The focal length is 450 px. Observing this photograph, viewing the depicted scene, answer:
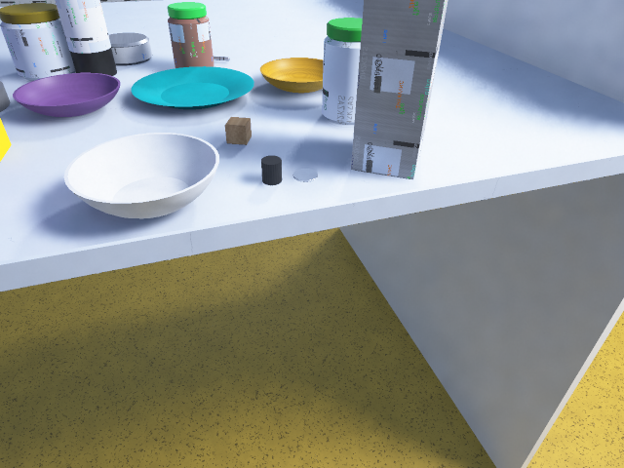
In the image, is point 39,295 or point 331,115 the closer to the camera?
point 331,115

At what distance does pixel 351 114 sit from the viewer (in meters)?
0.56

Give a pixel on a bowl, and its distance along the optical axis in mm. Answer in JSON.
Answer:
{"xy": [294, 72], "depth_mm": 715}

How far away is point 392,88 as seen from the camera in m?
0.42

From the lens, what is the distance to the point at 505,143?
53.7 cm

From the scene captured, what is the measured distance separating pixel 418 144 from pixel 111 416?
118.5 centimetres

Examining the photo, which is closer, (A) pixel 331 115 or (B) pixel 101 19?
(A) pixel 331 115

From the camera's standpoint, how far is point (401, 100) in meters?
0.42

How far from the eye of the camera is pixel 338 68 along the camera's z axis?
53.0 cm

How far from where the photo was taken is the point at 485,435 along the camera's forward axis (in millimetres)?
1161

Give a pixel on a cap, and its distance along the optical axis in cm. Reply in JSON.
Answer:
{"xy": [271, 170], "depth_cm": 44.0}

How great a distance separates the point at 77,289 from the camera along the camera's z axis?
5.339 feet

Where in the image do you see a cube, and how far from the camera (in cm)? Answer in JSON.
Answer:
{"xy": [238, 131], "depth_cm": 51.3}

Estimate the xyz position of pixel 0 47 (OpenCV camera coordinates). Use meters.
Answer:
(-0.581, -0.348, 0.836)

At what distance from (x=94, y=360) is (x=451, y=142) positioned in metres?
1.29

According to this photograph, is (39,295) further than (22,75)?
Yes

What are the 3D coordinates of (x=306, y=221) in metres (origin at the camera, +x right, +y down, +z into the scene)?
(-0.005, -0.012, 0.426)

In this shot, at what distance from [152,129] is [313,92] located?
9.62 inches

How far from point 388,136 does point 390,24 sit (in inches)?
4.04

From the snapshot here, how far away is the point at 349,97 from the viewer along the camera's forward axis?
21.51 inches

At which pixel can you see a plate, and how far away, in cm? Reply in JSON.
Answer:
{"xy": [192, 87], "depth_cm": 66.6}
